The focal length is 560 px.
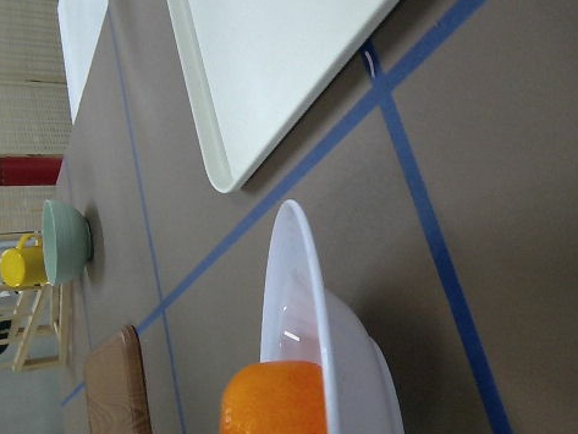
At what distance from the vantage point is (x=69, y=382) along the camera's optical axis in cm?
114.2

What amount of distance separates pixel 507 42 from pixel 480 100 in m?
0.02

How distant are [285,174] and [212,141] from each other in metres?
0.10

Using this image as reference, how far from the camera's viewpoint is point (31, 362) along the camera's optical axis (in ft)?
3.70

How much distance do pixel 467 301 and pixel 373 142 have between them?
0.306ft

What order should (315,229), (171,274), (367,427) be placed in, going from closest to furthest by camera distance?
(367,427)
(315,229)
(171,274)

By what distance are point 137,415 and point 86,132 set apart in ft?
1.45

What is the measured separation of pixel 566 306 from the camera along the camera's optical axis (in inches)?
7.93

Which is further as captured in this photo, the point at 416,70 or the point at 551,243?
the point at 416,70

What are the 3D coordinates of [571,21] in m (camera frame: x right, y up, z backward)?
(0.097, 0.067, -0.193)

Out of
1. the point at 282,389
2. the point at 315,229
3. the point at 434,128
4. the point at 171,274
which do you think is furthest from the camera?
the point at 171,274

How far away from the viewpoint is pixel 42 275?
998 mm

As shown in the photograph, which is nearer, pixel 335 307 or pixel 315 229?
pixel 335 307

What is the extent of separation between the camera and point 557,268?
203 millimetres

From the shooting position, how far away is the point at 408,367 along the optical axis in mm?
273

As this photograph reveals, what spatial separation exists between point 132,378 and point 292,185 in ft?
1.40

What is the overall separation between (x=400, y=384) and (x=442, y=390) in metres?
0.03

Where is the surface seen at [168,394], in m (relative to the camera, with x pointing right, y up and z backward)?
(-0.127, -0.186, -0.597)

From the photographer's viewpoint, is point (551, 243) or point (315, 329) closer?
point (551, 243)

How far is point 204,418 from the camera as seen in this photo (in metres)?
0.51

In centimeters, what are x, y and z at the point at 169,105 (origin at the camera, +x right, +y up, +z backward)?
(-11.6, 10.8, -54.6)

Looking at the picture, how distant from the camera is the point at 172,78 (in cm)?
53.1

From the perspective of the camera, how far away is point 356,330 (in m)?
0.19
